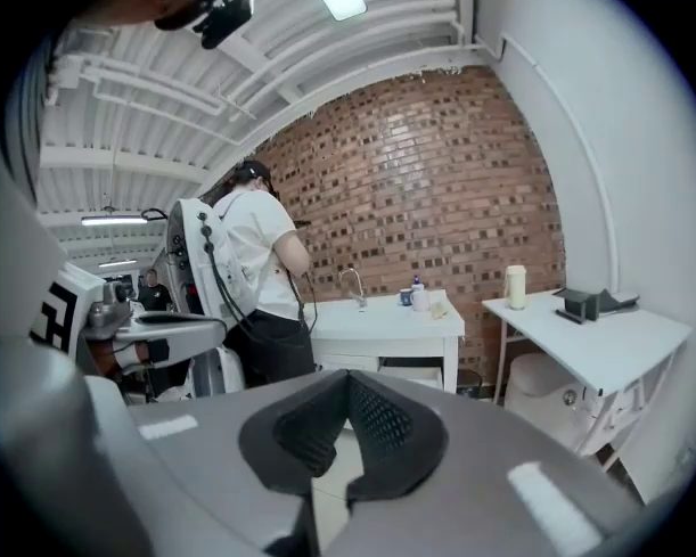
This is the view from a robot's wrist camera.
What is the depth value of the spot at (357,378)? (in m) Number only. 0.093
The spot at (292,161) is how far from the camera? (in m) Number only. 1.262
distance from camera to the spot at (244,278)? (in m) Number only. 0.467
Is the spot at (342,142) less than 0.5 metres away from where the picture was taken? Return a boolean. False
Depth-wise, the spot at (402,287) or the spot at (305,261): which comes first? spot at (305,261)
